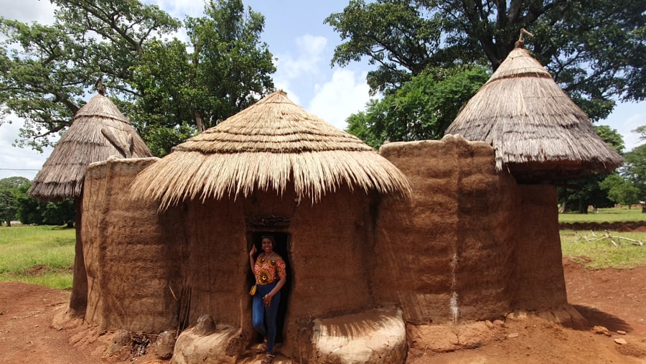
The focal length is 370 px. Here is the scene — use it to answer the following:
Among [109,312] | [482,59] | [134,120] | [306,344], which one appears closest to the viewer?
[306,344]

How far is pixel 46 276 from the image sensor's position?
10.7 meters

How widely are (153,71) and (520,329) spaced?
13.4m

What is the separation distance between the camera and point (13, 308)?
24.7 ft

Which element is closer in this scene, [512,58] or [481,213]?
[481,213]

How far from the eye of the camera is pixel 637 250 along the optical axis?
9.59 m

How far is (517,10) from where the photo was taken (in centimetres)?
1459

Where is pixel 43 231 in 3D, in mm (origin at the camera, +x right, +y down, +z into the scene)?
(-17784, 3150, 23578)

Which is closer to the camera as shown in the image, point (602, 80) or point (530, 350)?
point (530, 350)

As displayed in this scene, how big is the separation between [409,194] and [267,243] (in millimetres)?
1939

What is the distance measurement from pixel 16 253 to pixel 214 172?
1474cm

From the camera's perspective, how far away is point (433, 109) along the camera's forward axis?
444 inches

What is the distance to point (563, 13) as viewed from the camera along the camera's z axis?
13.6 m

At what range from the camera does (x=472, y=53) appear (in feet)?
51.1

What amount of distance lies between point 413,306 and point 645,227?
15472 millimetres

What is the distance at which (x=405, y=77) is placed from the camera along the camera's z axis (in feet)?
51.2

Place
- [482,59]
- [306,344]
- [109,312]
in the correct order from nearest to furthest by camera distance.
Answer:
[306,344]
[109,312]
[482,59]

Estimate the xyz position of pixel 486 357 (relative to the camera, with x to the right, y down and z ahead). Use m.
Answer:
(1.92, 2.06, 4.36)

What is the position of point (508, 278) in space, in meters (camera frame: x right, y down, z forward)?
(2.57, 1.33, 5.14)

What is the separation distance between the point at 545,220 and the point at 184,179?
504cm

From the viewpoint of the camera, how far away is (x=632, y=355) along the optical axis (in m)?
4.55

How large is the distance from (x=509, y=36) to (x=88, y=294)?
1566 centimetres
